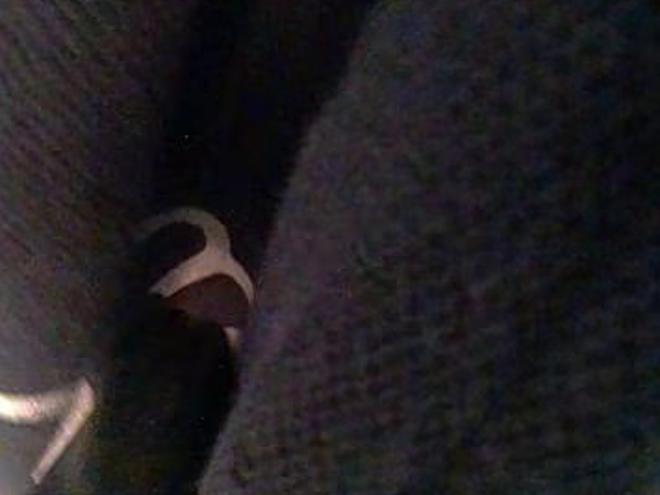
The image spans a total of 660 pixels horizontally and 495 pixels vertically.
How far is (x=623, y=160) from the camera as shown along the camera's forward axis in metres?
0.067

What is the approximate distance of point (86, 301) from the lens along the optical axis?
7.4 cm

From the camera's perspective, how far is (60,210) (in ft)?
0.215

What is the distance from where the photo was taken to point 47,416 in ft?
0.258

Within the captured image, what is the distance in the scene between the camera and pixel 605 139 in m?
0.068

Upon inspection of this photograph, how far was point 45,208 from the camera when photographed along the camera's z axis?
6.5 centimetres

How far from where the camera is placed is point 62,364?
0.078m

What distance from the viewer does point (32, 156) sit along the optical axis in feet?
0.201

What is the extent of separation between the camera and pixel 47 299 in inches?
2.86

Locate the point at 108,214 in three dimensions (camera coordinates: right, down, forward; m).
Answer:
(-0.021, -0.003, 0.069)
